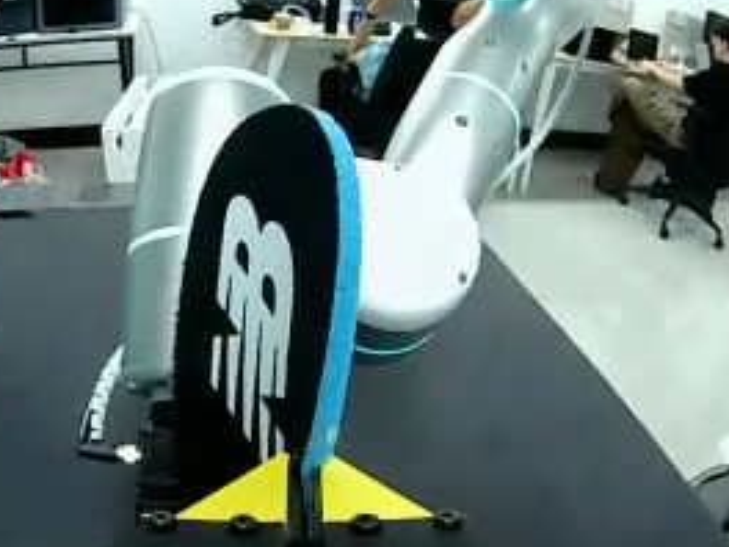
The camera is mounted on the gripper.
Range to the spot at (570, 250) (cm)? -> The camera is 260.3 cm from the spot at (570, 250).
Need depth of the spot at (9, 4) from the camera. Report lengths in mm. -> Its depth is about 1938 mm.
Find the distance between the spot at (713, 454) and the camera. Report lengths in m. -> Close to 1.583 m.
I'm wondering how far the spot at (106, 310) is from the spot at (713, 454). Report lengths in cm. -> That's roughly 181.7 cm.
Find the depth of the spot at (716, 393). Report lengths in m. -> It's roughly 1.837 m from the lens.
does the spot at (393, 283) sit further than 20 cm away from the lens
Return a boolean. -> true
